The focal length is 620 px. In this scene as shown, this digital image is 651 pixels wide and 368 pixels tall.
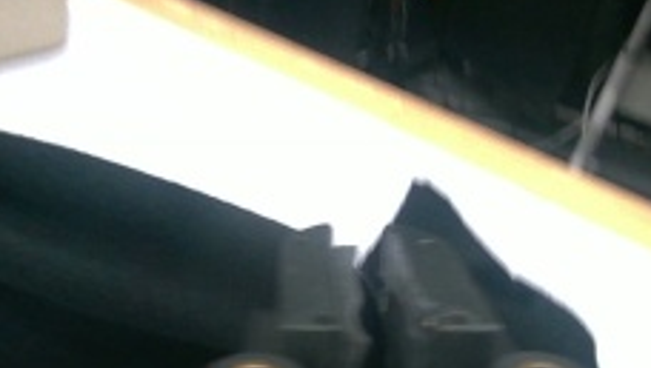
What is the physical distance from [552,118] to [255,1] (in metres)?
0.93

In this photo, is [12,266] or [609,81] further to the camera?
[609,81]

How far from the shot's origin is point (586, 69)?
179.7 centimetres

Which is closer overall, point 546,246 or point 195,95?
point 546,246

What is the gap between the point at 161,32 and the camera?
0.54 metres

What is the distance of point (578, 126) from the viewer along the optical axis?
5.976ft

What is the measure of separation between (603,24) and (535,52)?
19.2cm

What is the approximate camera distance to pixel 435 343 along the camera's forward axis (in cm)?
7.7

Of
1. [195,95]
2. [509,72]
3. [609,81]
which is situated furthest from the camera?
[509,72]

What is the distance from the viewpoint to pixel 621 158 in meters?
1.93

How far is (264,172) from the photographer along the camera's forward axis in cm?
38.7

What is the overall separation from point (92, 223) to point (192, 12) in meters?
0.53

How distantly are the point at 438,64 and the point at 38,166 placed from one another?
2125 millimetres

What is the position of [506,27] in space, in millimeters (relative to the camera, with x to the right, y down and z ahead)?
(539, -464, 1912)

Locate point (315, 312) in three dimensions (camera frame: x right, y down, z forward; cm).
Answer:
(-0.1, 1.7, 7.9)

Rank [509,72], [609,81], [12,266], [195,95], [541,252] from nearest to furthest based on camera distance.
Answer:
[12,266] < [541,252] < [195,95] < [609,81] < [509,72]

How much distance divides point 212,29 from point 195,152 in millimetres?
255

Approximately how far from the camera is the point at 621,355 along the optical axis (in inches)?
11.88

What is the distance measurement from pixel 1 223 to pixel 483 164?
1.262ft

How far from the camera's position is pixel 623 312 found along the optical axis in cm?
32.9

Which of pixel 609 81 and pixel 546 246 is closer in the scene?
pixel 546 246

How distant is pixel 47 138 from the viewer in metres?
0.38

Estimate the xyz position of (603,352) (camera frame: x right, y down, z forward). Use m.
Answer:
(0.136, 0.083, 0.301)
